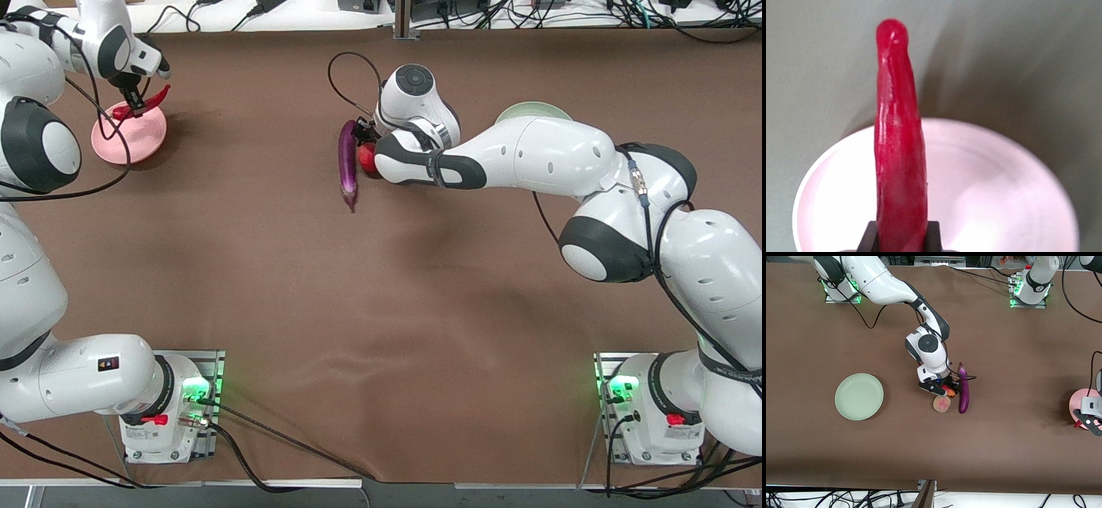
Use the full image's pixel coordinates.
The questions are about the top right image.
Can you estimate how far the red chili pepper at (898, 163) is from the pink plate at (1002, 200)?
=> ~10.6 cm
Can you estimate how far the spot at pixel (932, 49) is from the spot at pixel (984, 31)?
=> ~3.3 cm
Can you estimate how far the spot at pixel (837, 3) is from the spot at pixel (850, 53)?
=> ~3.0 cm
